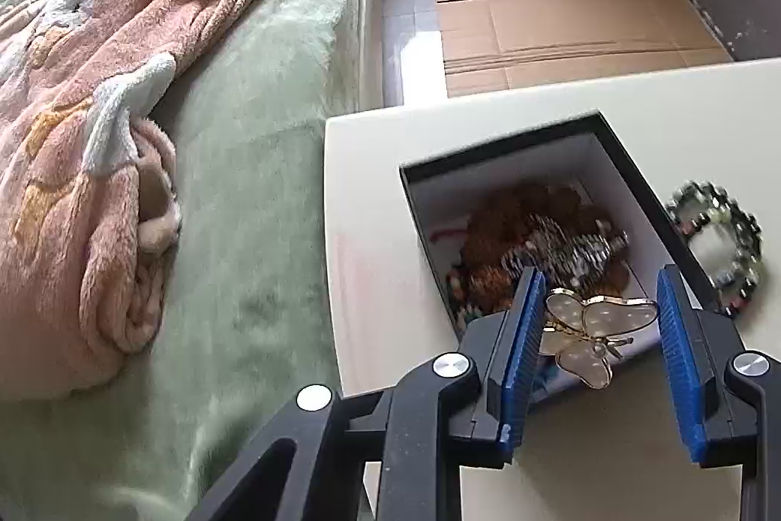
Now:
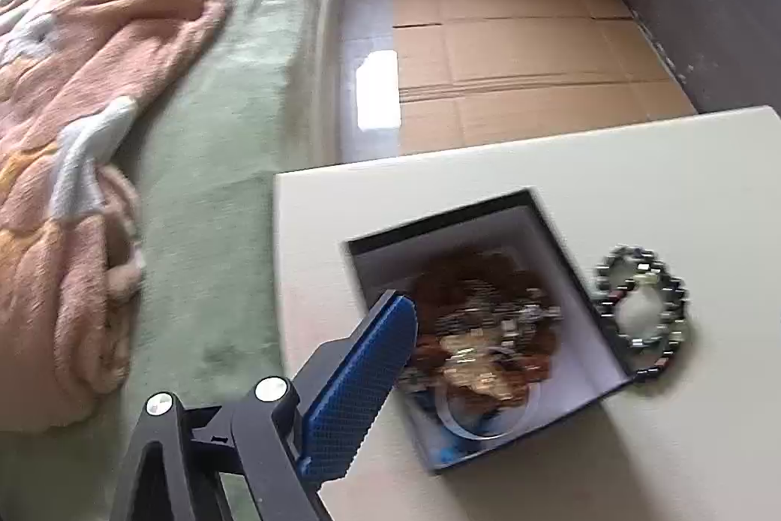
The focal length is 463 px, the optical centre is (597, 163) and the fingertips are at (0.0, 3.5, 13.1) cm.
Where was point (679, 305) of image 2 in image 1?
[752, 242]
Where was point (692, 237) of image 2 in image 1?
[761, 176]
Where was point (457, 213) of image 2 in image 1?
[521, 138]
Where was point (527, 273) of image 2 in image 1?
[594, 207]
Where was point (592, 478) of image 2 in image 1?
[664, 431]
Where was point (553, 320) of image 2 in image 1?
[624, 255]
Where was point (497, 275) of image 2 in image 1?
[562, 209]
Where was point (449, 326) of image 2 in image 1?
[511, 265]
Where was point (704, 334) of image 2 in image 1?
[775, 275]
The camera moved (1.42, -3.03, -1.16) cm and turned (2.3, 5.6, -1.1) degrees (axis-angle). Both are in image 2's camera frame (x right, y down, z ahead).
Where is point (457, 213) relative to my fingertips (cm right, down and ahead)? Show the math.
Same point in image 1: (521, 138)
Lens distortion: small
Without the rotation = (521, 138) rotated by (-2.3, -5.6, 1.1) degrees = (474, 154)
Shift in y = 154 - 213 = -59 px
Pixels from centre = 154 - 163 = -9 px
Depth = (focal length * move down - pixels from centre * move ahead) / shift = (463 * (-3.03) - (-9) * (-1.16)) / (-59) = (-1402.89 - 10.44) / (-59) = -1413.33 / (-59) = 24.0 cm
Right of the camera ≈ -7.5 cm
Down from the camera ≈ 2.7 cm
Offset = (right, down, depth) - fingertips = (-7.5, 2.7, 24.0) - (0.0, 3.5, 13.1) = (-7.5, -0.8, 10.9) cm
Between the fingers? no
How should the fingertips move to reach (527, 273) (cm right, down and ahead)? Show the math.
Same point in image 1: (594, 207)
Lens distortion: too large to triangulate
Depth ≈ 26.1 cm
Right of the camera ≈ -4.1 cm
Down from the camera ≈ 6.4 cm
Offset = (right, down, depth) - fingertips = (-4.1, 6.4, 26.1) - (0.0, 3.5, 13.1) = (-4.1, 2.9, 13.0) cm
Between the fingers? no
